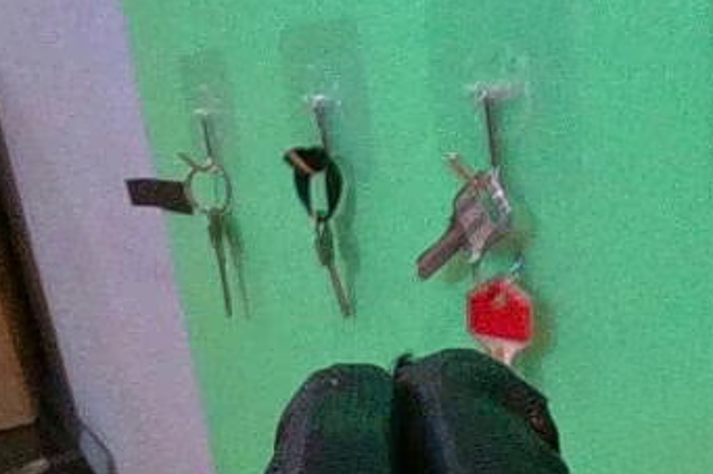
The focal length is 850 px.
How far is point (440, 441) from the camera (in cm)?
7.8
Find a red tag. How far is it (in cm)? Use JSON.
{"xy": [498, 303], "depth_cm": 22.4}
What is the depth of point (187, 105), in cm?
39.0
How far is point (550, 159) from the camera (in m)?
0.199
